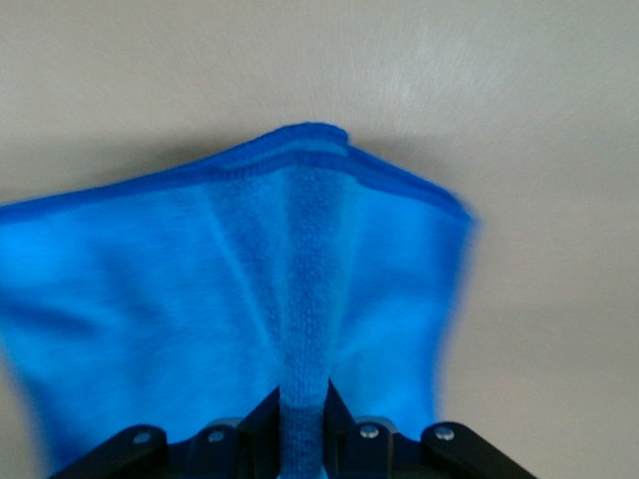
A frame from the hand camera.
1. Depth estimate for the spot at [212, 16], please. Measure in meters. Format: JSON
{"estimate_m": 0.177}
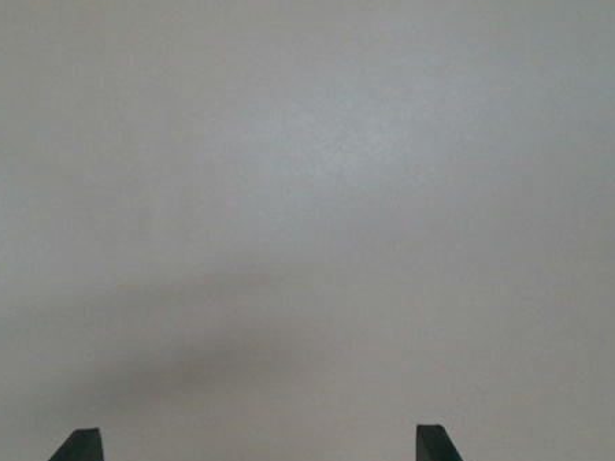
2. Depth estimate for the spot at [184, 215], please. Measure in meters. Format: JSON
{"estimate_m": 0.619}
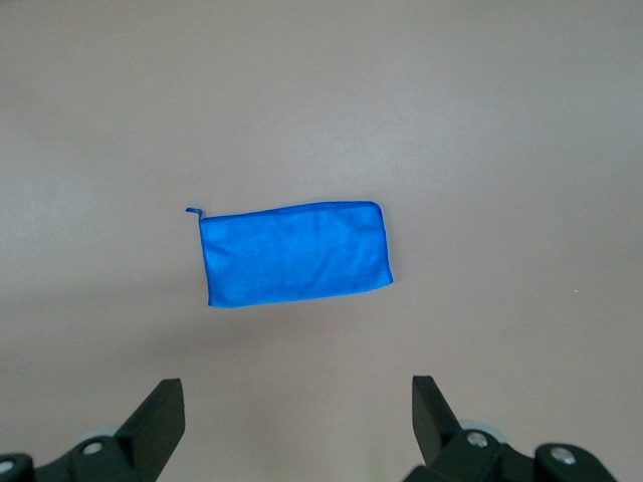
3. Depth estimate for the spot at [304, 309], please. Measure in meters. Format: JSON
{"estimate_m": 0.638}
